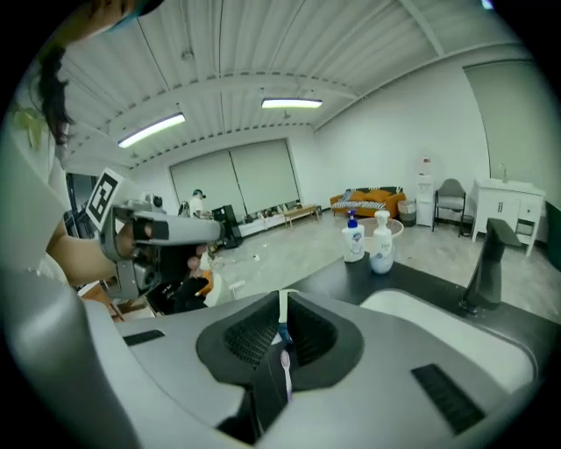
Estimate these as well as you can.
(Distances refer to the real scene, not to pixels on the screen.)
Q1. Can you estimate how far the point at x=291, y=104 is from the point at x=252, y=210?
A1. Approx. 2.88 metres

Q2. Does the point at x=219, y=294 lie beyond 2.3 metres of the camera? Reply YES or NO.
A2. NO

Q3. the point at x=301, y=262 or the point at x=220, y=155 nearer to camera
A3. The point at x=301, y=262

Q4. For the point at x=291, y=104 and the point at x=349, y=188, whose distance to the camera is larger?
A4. The point at x=349, y=188

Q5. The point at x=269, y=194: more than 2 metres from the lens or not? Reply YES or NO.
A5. YES

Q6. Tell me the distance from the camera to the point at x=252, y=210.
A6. Approx. 3.96 metres

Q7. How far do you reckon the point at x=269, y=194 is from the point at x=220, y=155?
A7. Approx. 1.85 metres

